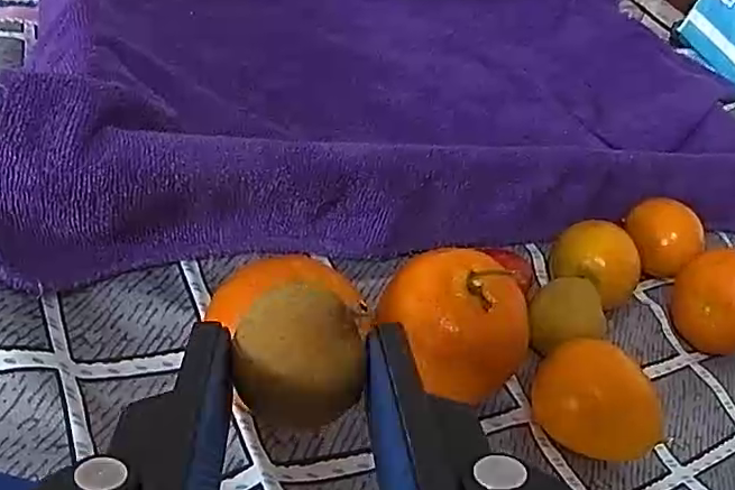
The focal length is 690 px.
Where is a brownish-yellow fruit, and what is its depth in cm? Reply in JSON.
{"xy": [297, 348], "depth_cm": 11.0}
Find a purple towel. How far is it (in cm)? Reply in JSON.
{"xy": [229, 84], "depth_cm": 26.9}
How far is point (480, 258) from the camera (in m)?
0.180
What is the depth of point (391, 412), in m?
0.093
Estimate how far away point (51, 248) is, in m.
0.173
